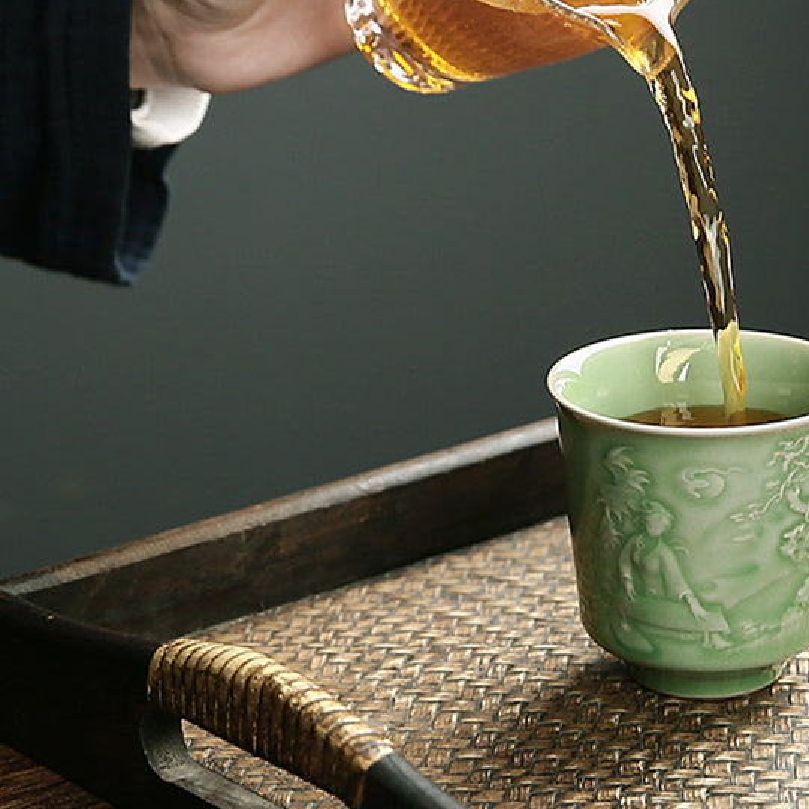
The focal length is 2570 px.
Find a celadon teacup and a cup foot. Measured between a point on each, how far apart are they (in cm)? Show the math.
Celadon teacup: pixel (703, 504), depth ≈ 60.7 cm
Cup foot: pixel (706, 681), depth ≈ 63.0 cm
Offset across the image ≈ 4.5 cm
Depth offset = 63.0 − 60.7 = 2.3 cm
Straight-line distance = √(offset across the image² + depth offset²) = √(4.5² + 2.3²) = 5.1 cm
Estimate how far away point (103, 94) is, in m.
0.81
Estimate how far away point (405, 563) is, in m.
0.72
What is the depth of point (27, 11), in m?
0.82
